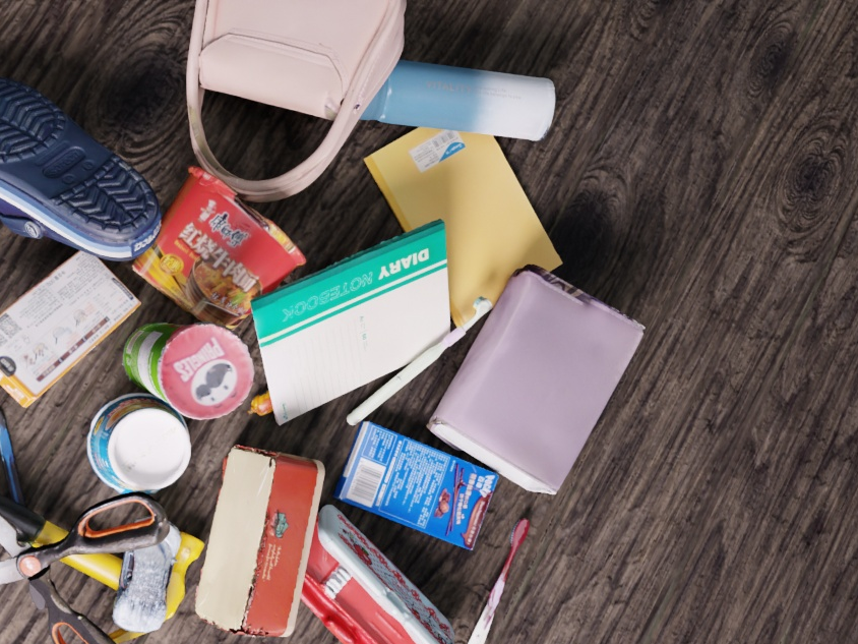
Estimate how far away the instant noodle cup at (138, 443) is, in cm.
84.6
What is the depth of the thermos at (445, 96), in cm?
94.9
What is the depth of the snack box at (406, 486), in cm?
96.1
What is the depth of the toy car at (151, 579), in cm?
84.4
